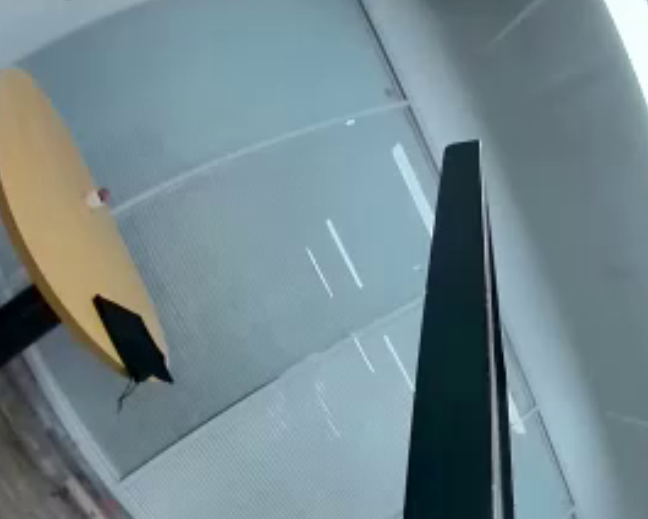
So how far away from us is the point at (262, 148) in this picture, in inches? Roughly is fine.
83 in or so.
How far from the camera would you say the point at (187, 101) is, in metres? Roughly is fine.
About 2.07 m from the camera.
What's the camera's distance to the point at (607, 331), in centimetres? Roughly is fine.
I'd estimate 229 cm.
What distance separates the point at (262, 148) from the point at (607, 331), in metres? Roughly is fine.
About 2.74 m, straight-line.
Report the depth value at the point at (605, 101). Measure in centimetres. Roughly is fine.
Around 202 cm.
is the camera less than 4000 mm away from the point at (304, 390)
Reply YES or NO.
YES.
